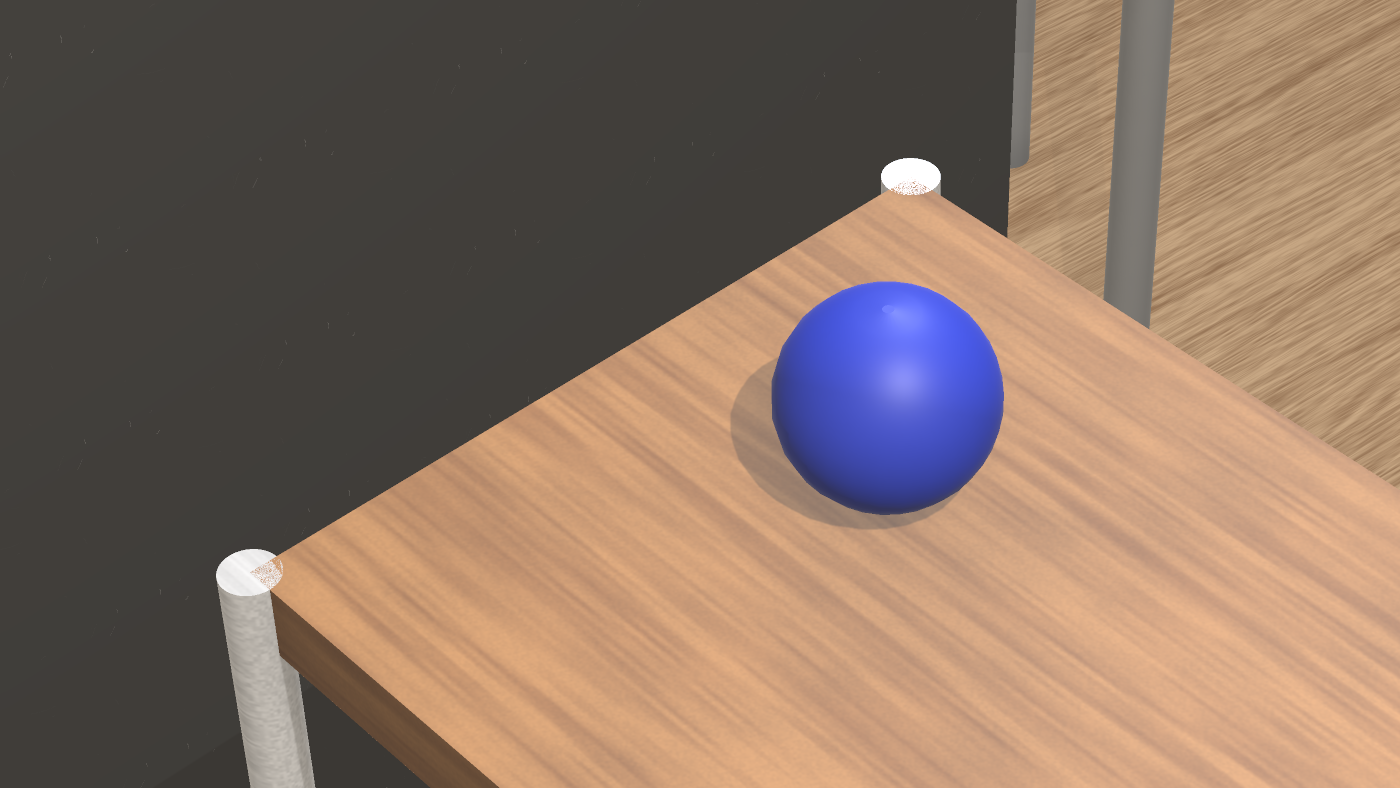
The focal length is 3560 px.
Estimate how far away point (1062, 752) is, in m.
0.574
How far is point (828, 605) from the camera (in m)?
0.600
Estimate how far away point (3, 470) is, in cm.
83.7
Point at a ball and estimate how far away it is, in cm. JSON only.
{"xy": [887, 398], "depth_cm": 58.9}
